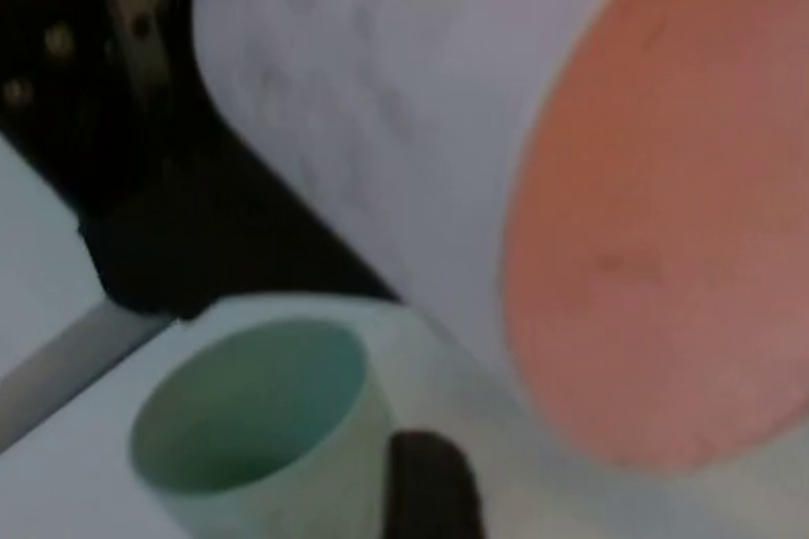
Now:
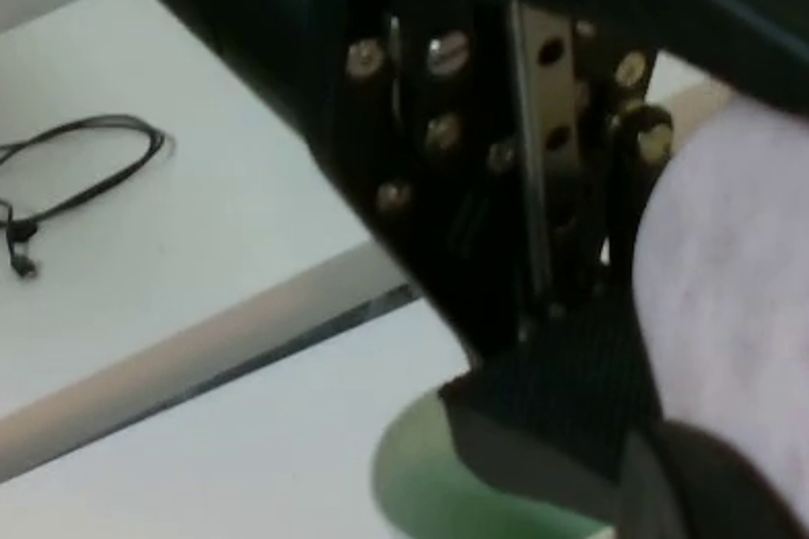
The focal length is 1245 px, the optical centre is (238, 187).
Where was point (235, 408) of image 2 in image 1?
[11, 473]
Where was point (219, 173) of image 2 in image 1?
out of view
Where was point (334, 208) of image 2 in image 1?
[69, 275]
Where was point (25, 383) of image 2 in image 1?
out of view
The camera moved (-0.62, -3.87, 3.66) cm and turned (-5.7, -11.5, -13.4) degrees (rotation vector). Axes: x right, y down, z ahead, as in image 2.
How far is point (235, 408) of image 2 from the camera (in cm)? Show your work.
In image 1: (11, 473)
Lens distortion: small
Corrected for the turn = (11, 473) rotated by (5.7, 11.5, 13.4) degrees = (219, 312)
Shift in y = 312 − 408 = -96 px
Pixels from centre = 312 − 187 = 125 px
Depth = (focal length × move down − pixels from centre × move ahead) / shift = (1245 × (-3.87) − 125 × 3.66) / (-96) = (-4818.15 − 457.5) / (-96) = -5275.65 / (-96) = 55.0 cm
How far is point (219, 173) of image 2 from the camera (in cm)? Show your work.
In image 1: out of view, so can't triangulate
Estimated depth ≈ 75.4 cm
